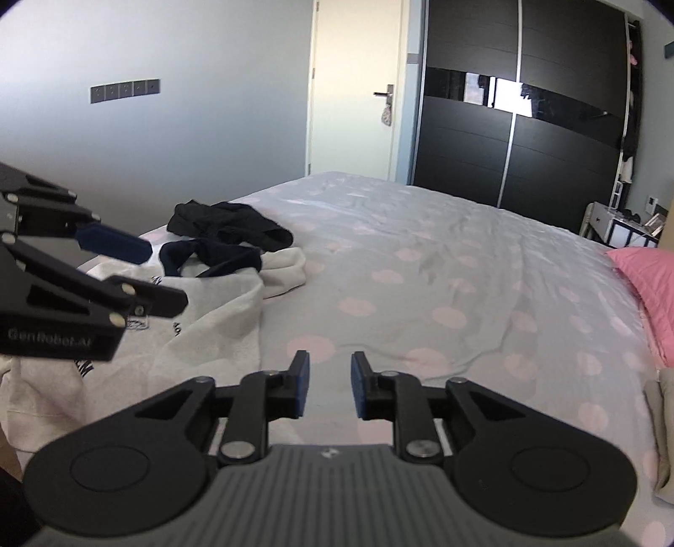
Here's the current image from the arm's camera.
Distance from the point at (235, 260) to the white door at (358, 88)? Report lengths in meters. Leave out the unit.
2.25
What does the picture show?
A bedroom seen from behind a black robotic gripper, with clothes lying on a polka-dot bed, a white door and a dark wardrobe in the background.
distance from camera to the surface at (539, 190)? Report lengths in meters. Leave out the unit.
1.84
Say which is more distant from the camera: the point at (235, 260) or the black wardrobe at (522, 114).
black wardrobe
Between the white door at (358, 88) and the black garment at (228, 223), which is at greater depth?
white door
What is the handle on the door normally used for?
It is used to open and close the door.
